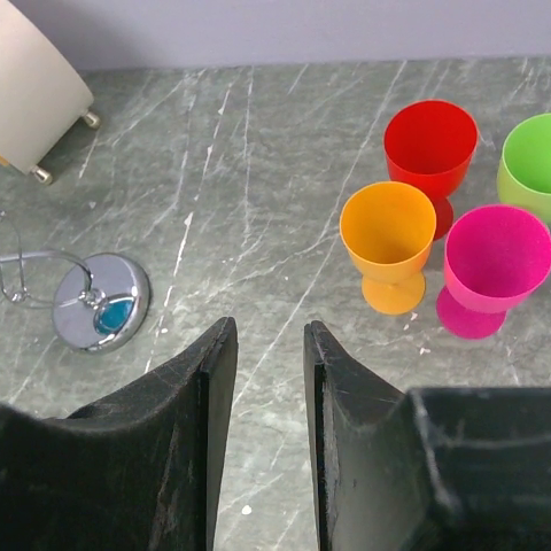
Could you check if the magenta cup at (499, 247) is to the left or right of the orange cup at (387, 218) in this image? right
if the fingers only open to 4 cm, is the magenta cup at (499, 247) too wide for them? True or false? true
In which horizontal direction must the red cup at (431, 138) be translated to be centred in the frame? left
Judging by the image, which way, down or up, should the red cup at (431, 138) go to reach the magenta cup at (499, 247)? down
